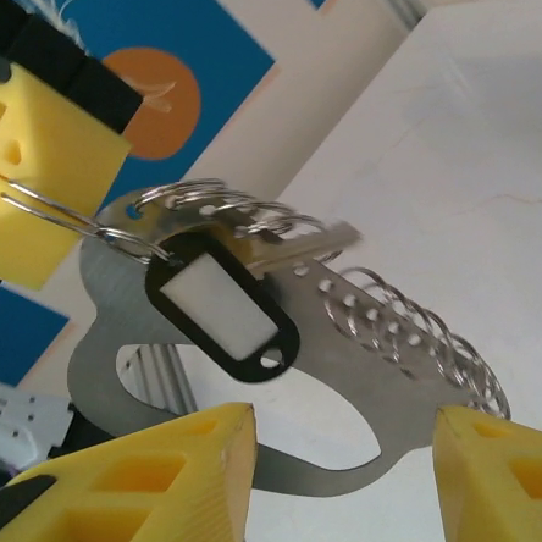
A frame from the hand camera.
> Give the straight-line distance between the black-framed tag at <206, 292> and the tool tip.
I'd put it at 4.9 centimeters.
